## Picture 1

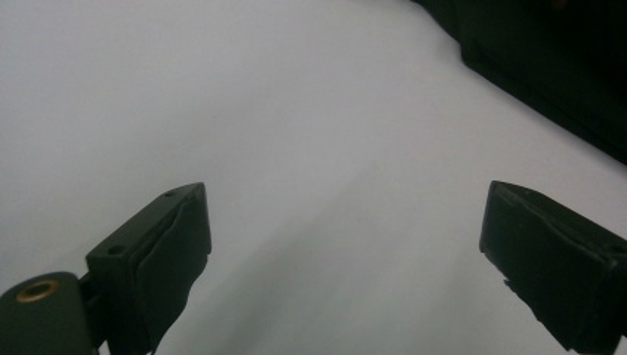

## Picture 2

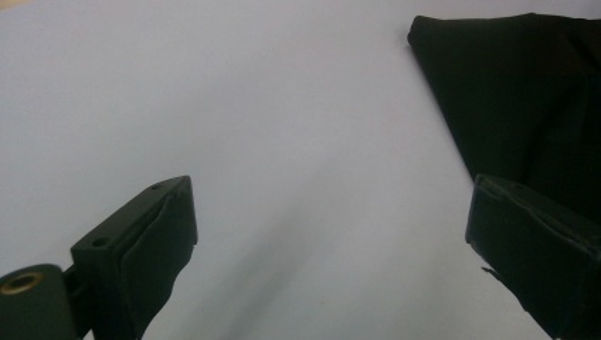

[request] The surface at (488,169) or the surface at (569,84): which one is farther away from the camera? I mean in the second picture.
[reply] The surface at (569,84)
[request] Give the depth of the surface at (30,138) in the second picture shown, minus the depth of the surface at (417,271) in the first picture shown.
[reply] 2.8 centimeters
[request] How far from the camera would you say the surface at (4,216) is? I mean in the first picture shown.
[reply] About 13.7 centimeters
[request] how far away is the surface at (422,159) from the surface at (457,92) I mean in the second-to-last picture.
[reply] About 6.7 centimeters
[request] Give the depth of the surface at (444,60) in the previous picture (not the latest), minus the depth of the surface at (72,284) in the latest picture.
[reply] 16.9 centimeters
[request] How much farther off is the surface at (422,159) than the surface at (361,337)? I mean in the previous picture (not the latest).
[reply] About 5.1 centimeters
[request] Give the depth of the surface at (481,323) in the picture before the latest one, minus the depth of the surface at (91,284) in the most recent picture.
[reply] 7.7 centimeters
